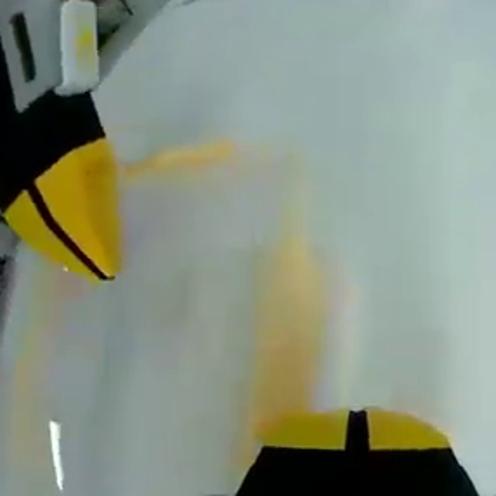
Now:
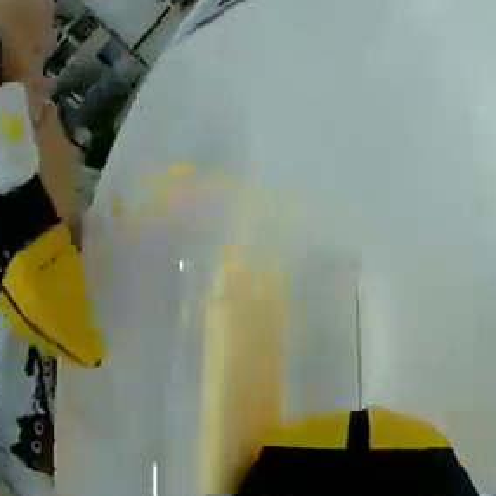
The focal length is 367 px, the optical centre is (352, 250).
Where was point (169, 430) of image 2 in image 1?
[120, 385]
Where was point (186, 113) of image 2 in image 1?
[177, 80]
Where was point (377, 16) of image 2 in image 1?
[383, 42]
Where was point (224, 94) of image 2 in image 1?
[220, 73]
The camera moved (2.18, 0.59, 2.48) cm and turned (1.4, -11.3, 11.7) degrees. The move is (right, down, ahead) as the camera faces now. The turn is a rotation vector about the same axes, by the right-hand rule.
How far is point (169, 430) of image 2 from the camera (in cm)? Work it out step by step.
In image 1: (120, 385)
Lens distortion: too large to triangulate
Depth by eye: about 16.9 cm
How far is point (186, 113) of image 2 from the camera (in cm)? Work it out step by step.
In image 1: (177, 80)
Lens distortion: too large to triangulate
Depth by eye: about 30.9 cm
